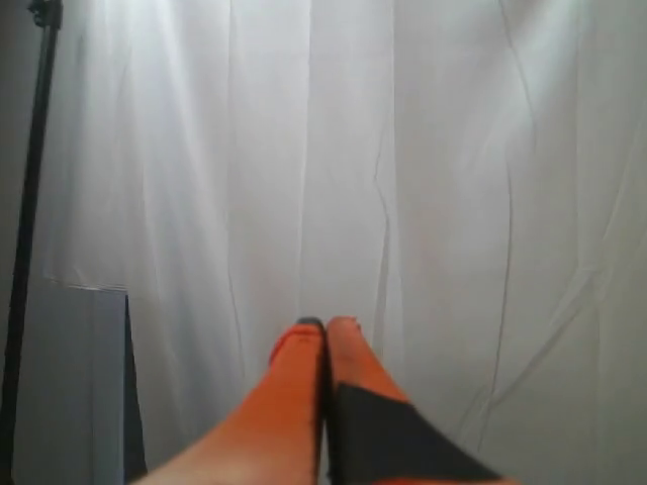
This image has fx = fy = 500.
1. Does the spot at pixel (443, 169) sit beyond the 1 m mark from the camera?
no
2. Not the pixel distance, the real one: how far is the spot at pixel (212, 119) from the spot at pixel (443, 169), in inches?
approximately 13 in
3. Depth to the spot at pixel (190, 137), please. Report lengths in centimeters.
approximately 73 cm
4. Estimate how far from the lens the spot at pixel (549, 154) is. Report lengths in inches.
approximately 27 in
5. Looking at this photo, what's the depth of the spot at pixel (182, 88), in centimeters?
approximately 74 cm
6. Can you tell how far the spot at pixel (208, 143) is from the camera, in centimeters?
approximately 72 cm
